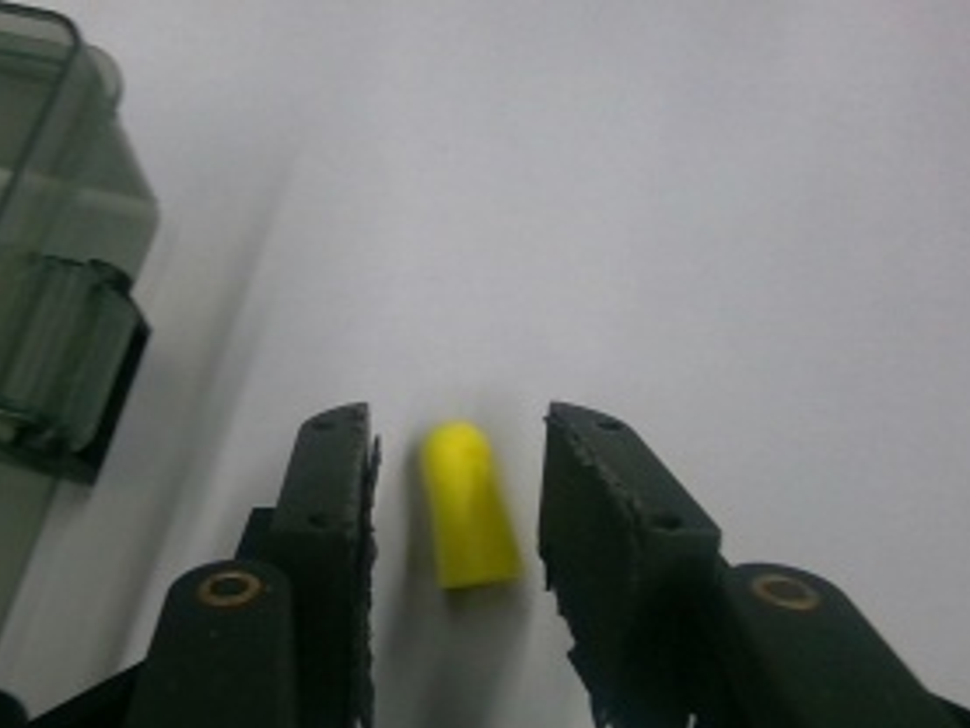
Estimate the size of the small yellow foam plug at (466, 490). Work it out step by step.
Real size: about 2.4 cm
Endpoints: (457, 426), (481, 582)
Apparent size = sqrt((481 - 457)^2 + (582 - 426)^2) = 158 px
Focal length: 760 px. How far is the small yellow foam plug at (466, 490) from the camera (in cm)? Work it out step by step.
Distance from the camera = focal length * real size / apparent size = 760 * 2.4 / 158 = 11.5 cm
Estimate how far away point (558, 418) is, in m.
0.09
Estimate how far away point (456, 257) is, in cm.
13.5
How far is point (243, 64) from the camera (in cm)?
14.7
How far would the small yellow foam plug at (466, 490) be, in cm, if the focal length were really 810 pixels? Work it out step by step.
Distance from the camera = focal length * real size / apparent size = 810 * 2.4 / 158 = 12.3 cm
